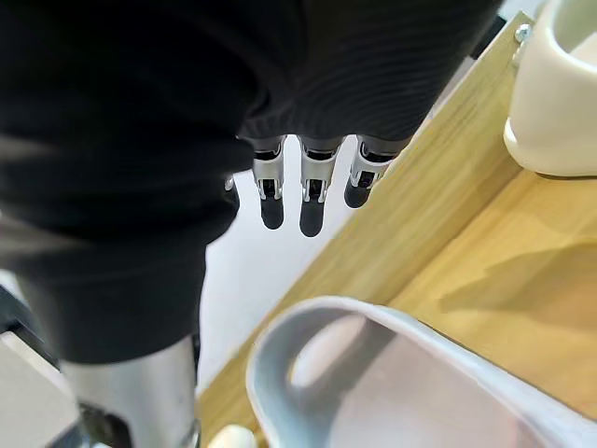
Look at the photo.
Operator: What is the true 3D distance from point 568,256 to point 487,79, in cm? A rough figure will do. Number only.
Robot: 16
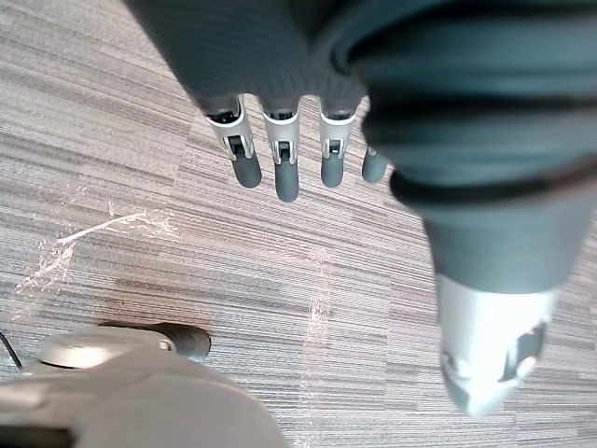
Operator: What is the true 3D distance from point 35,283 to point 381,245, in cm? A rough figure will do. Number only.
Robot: 69
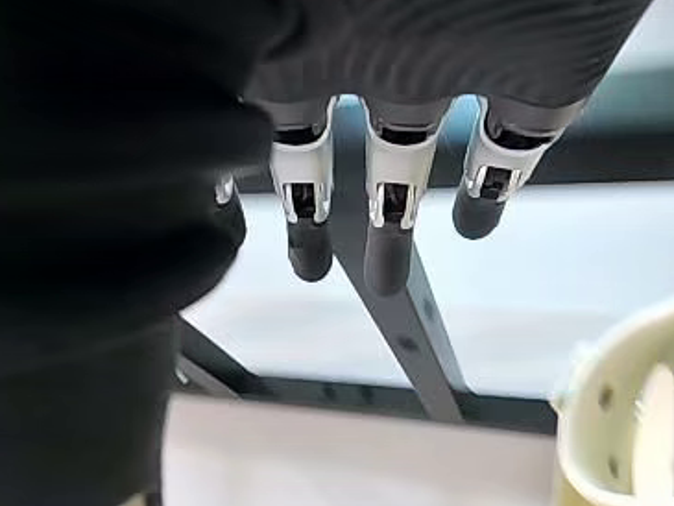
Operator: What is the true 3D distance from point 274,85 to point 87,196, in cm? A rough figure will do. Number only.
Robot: 3
